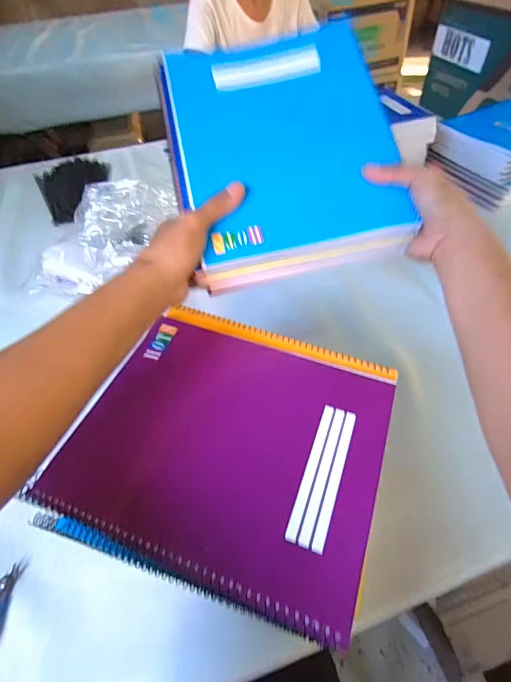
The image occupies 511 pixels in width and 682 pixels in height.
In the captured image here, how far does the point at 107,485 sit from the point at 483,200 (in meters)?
0.911

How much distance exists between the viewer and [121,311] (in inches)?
10.30

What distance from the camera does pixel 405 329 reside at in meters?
0.532

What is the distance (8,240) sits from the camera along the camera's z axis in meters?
0.841

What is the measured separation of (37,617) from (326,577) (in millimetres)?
325

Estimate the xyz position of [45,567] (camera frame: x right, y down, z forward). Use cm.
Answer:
(-22.9, 24.6, 39.5)

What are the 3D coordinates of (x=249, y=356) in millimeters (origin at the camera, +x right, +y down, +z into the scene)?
(-7, 16, 385)

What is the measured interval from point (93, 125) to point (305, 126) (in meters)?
2.243

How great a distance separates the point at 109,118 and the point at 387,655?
2.568 meters

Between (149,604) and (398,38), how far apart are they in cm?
216.9

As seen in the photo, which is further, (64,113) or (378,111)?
(64,113)

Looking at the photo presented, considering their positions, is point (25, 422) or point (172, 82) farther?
point (172, 82)

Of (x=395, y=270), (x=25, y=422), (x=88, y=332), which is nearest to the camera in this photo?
(x=25, y=422)

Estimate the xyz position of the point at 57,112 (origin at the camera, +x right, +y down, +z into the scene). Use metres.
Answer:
(-1.017, -1.173, 1.864)

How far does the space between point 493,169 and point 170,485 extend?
0.865 metres

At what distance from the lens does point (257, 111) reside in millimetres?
384

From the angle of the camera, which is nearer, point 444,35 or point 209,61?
point 209,61

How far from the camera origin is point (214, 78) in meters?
0.371

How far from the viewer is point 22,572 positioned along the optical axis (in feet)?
1.287

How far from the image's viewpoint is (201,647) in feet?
1.159

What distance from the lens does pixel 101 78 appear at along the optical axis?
183.0 centimetres

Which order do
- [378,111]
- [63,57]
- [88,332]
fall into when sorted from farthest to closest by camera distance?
[63,57] → [378,111] → [88,332]

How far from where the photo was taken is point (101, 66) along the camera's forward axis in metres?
1.802
